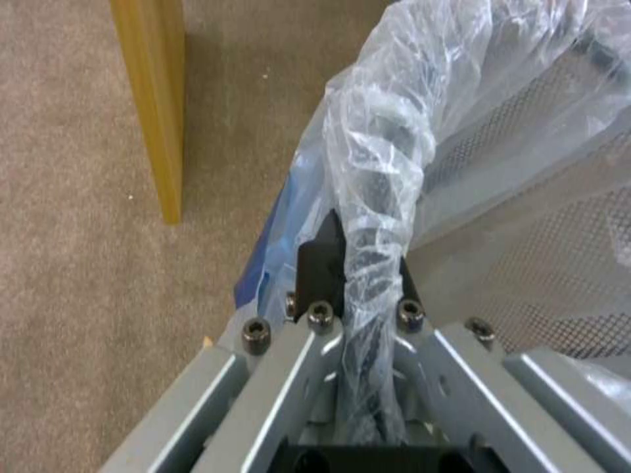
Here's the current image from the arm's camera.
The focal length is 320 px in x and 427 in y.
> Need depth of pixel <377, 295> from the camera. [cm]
Around 11.0 cm.
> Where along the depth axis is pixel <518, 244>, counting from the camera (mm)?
I'd say 213 mm.
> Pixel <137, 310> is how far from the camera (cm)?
Approximately 43.3 cm.
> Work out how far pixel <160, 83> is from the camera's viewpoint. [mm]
374 mm, roughly.
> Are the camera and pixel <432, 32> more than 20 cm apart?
no
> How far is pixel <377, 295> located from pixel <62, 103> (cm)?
Around 65.8 cm, point to point.
